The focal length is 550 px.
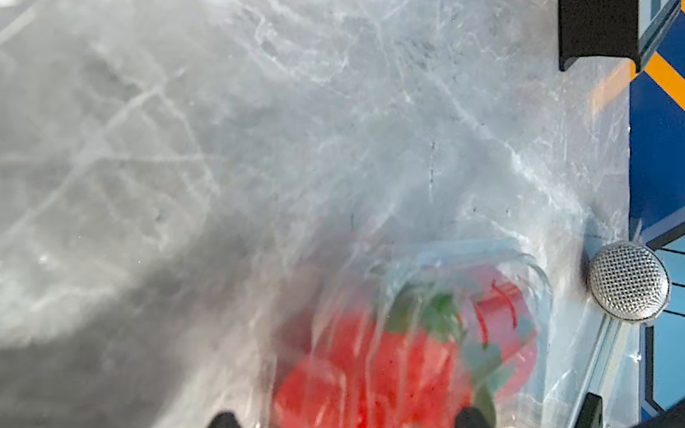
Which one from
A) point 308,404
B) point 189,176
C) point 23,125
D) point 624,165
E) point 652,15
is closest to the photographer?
point 23,125

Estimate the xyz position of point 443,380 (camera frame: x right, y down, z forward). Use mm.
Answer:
(21, 32, 122)

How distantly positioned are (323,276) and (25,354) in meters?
0.07

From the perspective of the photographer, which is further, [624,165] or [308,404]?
[624,165]

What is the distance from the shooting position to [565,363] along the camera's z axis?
35.3 cm

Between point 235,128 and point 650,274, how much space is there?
32.0 centimetres

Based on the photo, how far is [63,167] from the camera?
3.23 inches

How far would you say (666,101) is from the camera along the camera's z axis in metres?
0.48

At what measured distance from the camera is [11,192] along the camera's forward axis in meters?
0.08

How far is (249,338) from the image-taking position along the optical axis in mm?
120

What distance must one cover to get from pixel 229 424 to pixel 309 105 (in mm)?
62

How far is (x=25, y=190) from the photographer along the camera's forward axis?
78mm

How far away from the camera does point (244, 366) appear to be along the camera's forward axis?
0.394ft

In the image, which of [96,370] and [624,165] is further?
[624,165]

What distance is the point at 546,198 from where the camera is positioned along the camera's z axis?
280mm

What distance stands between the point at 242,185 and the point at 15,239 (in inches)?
1.65

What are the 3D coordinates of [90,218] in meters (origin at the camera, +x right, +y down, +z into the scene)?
(-0.039, 0.000, 0.087)

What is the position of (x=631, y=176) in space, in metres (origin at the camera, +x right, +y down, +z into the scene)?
(0.277, -0.036, 0.524)

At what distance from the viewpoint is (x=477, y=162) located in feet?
0.67

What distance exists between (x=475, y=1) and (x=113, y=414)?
0.515ft

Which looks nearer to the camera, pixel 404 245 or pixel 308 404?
pixel 308 404

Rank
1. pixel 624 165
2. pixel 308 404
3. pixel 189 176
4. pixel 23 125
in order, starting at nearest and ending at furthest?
pixel 23 125
pixel 189 176
pixel 308 404
pixel 624 165

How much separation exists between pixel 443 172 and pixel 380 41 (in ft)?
0.18
